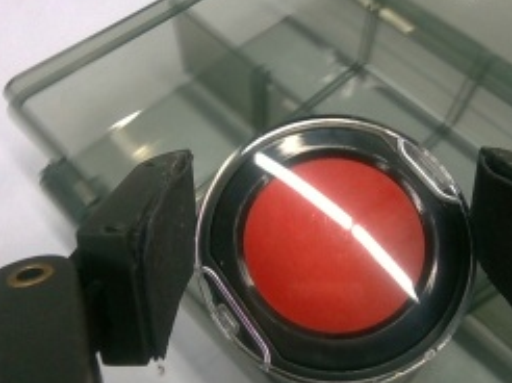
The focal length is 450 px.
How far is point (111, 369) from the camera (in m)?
0.14
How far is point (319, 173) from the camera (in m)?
0.09
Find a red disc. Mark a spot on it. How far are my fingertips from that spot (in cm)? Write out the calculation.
Where the fingertips would meet: at (336, 217), depth ≈ 11.2 cm
Red disc: at (334, 232), depth ≈ 8.9 cm
Ahead = object depth - fingertip depth = 8.9 - 11.2 = -2.3 cm
Right of the fingertips ≈ -0.2 cm
Down from the fingertips ≈ 0.2 cm
Total distance = √(ahead² + right² + down²) = √((-2.3)² + (-0.2)² + 0.2²) = 2.3 cm
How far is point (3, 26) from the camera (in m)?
0.21
